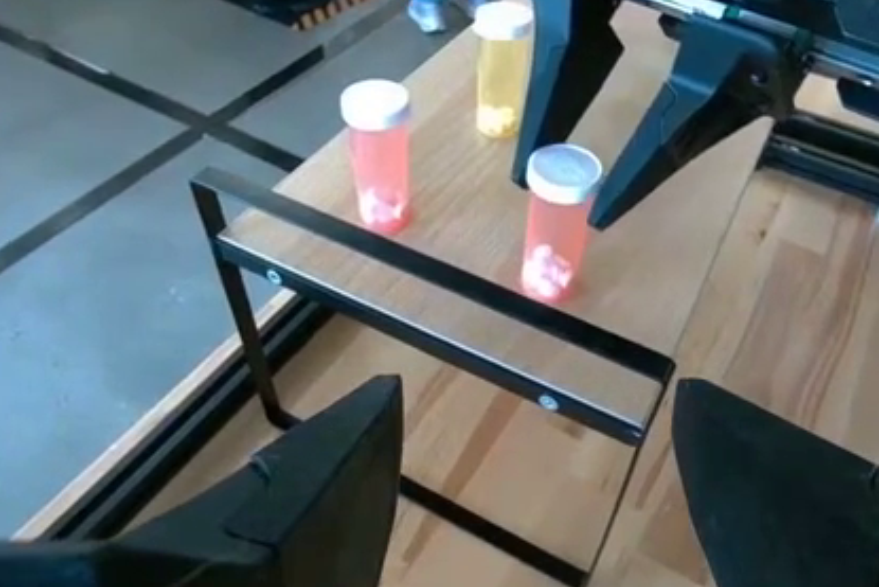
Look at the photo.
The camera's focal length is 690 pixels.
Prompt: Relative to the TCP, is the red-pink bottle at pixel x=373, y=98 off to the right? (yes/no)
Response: No

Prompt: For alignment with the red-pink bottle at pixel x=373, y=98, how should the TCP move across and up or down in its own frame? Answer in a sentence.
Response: To line the gripper up with the red-pink bottle at pixel x=373, y=98 in its own frame, it should move 5.6 cm to the left and 3.5 cm up.

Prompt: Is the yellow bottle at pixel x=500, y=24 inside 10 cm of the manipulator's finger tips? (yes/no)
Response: No

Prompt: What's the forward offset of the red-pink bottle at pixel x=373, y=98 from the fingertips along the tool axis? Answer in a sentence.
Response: The forward offset of the red-pink bottle at pixel x=373, y=98 from the gripper's fingertips along the approach axis is 18.0 cm.

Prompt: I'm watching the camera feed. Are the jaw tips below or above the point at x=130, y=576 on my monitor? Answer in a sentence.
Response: In the frame, the jaw tips are above the point at x=130, y=576.

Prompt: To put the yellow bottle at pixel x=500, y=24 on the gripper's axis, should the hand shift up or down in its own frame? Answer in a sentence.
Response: For pointing at the yellow bottle at pixel x=500, y=24, the required vertical shift in the tool frame is up.

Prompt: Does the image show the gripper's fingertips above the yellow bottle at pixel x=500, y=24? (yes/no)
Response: No.

